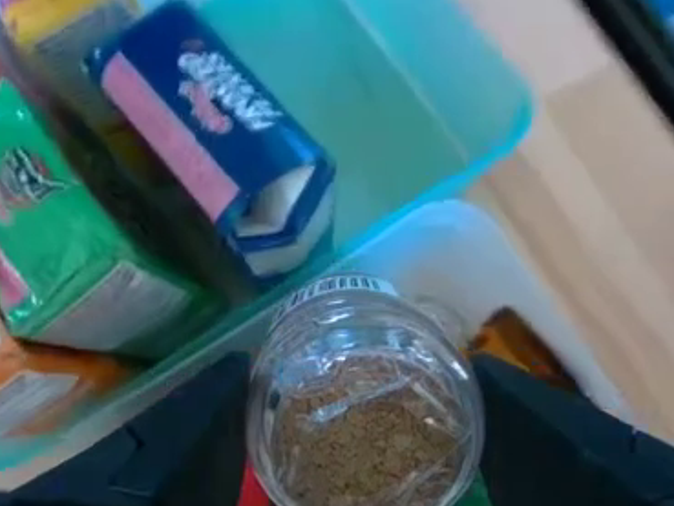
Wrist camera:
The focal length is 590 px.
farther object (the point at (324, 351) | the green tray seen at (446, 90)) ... The green tray seen at (446, 90).
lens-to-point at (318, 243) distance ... 0.213 m.
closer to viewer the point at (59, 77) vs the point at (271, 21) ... The point at (59, 77).
